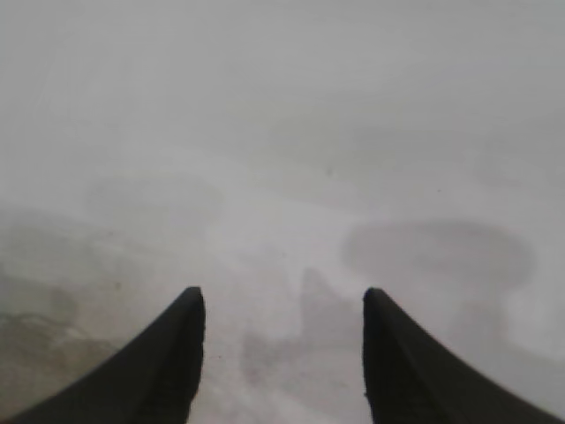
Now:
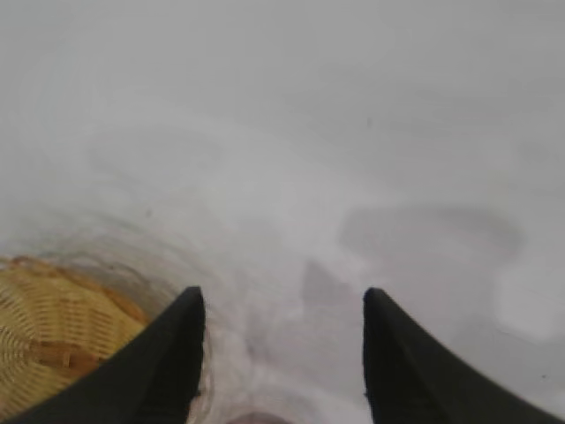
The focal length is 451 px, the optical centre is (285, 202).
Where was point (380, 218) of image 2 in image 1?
[353, 267]
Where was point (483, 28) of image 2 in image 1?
[430, 69]
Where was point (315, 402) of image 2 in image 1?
out of view
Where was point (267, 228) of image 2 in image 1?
[241, 288]
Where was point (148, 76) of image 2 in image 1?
[111, 146]
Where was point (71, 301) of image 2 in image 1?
out of view
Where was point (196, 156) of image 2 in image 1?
[163, 221]
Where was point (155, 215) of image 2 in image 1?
[127, 286]
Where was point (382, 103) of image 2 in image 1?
[341, 151]
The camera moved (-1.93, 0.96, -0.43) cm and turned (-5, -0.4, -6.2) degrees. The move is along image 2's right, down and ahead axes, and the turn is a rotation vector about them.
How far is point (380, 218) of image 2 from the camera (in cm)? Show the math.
Same point in image 1: (353, 267)
Lens distortion: small
Corrected for the turn = (353, 267) rotated by (5, 0.4, 6.2) degrees = (350, 234)
Shift in x = 350 - 380 = -30 px
Pixels from centre = 350 - 285 = 65 px
Depth = (focal length * move right - pixels from centre * move ahead) / shift = (451 * (-1.93) - 65 * (-0.43)) / (-30) = (-870.43 - (-27.95)) / (-30) = -842.48 / (-30) = 28.1 cm
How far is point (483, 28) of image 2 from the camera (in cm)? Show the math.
Same point in image 1: (430, 69)
Lens distortion: small
Corrected for the turn = (430, 69) rotated by (5, 0.4, 6.2) degrees = (454, 42)
Shift in x = 454 - 483 = -29 px
Pixels from centre = 454 - 285 = 169 px
Depth = (focal length * move right - pixels from centre * move ahead) / shift = (451 * (-1.93) - 169 * (-0.43)) / (-29) = (-870.43 - (-72.67)) / (-29) = -797.76 / (-29) = 27.5 cm
